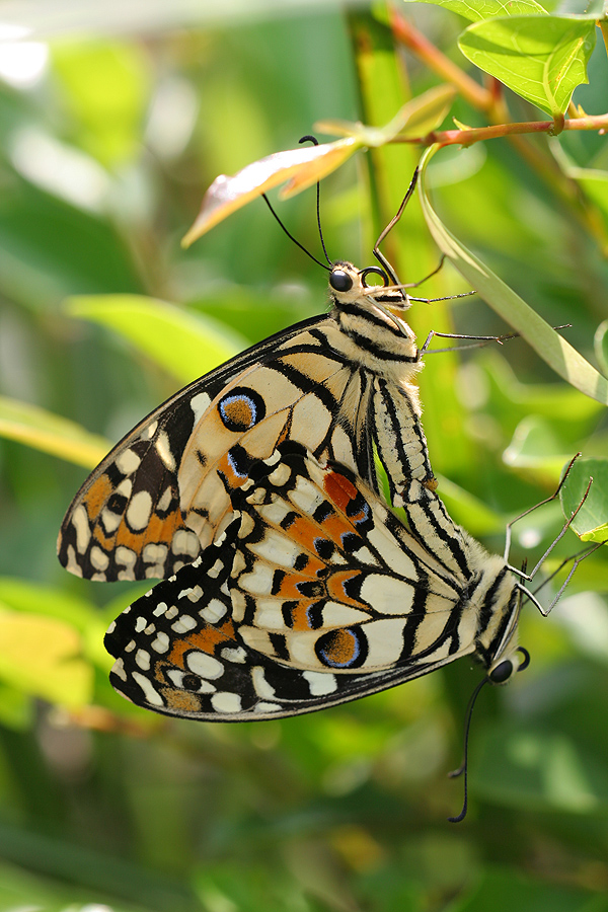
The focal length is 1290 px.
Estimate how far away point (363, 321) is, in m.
0.148
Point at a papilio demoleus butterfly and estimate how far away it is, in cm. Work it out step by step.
Pixel: (312, 602)
Edges: (105, 641), (510, 568)
Size in pixels = sqrt((510 - 105)**2 + (641 - 568)**2) = 412 px
True size ~ 4.9 cm
Depth = focal length * true size / size in pixels = 1290 * 4.9 / 412 = 15.3 cm
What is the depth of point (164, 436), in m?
0.156
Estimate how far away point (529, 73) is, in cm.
12.3
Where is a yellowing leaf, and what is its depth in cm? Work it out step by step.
Pixel: (267, 179)
Edges: (181, 242), (354, 139)
Size in pixels = sqrt((354 - 181)**2 + (242 - 139)**2) = 201 px
True size ~ 1.8 cm
Depth = focal length * true size / size in pixels = 1290 * 1.8 / 201 = 11.6 cm
